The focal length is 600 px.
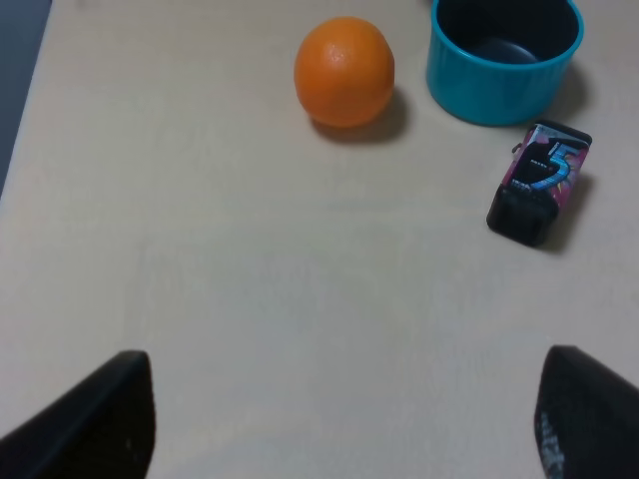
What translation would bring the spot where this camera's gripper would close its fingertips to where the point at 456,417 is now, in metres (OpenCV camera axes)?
(0.073, 0.071, 0.231)

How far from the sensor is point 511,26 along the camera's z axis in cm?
49.8

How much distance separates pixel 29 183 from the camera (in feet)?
1.47

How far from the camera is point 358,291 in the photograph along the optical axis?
0.40m

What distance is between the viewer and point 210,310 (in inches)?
15.45

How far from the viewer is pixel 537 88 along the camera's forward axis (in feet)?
1.43

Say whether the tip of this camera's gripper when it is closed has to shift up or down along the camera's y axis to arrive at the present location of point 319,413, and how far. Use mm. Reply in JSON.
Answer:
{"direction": "down", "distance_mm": 70}

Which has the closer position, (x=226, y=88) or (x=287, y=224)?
(x=287, y=224)

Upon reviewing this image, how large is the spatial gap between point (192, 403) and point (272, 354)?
0.180 ft

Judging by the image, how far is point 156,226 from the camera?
1.405 ft

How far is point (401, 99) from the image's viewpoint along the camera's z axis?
19.39 inches

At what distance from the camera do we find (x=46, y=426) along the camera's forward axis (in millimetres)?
92

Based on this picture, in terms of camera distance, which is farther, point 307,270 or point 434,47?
point 434,47

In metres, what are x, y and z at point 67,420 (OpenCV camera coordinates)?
(-0.039, 0.027, 0.093)

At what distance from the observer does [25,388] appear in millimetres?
366

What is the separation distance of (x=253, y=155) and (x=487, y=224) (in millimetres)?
181

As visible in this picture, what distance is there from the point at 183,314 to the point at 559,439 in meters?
0.31

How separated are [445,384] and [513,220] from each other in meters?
0.12

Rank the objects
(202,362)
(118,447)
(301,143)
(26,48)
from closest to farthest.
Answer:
(118,447) → (202,362) → (301,143) → (26,48)

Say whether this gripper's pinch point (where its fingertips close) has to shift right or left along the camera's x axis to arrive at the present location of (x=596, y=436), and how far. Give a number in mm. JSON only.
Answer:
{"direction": "right", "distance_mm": 41}

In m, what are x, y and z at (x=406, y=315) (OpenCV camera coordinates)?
(0.053, 0.047, 0.390)

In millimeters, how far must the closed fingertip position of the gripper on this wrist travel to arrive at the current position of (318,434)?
240

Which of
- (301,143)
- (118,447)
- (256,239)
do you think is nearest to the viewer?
(118,447)

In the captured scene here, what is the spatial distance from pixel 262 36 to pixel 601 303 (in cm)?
34.9

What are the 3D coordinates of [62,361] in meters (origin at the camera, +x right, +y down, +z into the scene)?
(-0.161, 0.073, 0.375)

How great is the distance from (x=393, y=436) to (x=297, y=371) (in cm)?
6.9
